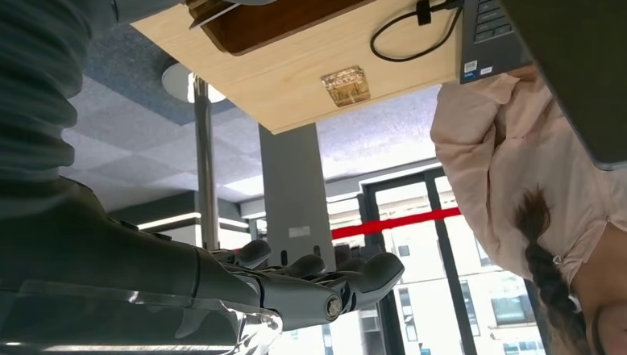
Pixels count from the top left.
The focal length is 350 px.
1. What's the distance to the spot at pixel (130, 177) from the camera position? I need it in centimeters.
Depth: 268.4 centimeters.
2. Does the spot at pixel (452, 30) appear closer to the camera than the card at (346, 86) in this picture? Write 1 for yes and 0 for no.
1
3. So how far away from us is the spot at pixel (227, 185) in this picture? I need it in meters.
3.157 meters or so.
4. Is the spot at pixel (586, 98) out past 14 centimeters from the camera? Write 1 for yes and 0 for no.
1
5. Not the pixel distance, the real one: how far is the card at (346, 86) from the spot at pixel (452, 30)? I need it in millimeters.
It comes to 157 millimeters.
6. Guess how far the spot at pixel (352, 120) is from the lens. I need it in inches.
I'd say 90.2 inches.
